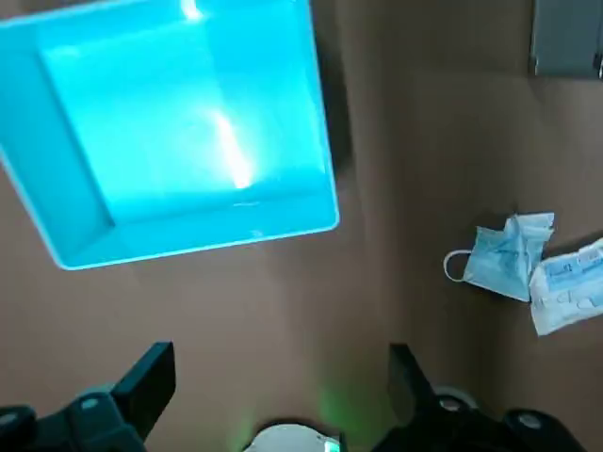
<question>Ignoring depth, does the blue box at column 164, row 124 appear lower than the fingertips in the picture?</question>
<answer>No.</answer>
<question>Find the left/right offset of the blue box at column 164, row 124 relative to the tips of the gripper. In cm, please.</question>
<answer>Left: 16.5 centimetres.</answer>
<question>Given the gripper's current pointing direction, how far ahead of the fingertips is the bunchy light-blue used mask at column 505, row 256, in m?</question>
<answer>~0.340 metres.</answer>
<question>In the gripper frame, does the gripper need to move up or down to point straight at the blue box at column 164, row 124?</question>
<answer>Up.</answer>
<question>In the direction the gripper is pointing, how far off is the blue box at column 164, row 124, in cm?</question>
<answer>~30.4 centimetres.</answer>
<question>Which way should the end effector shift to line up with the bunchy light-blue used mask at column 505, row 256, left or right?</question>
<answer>Right.</answer>
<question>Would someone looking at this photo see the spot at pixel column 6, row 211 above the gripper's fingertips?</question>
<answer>Yes.</answer>
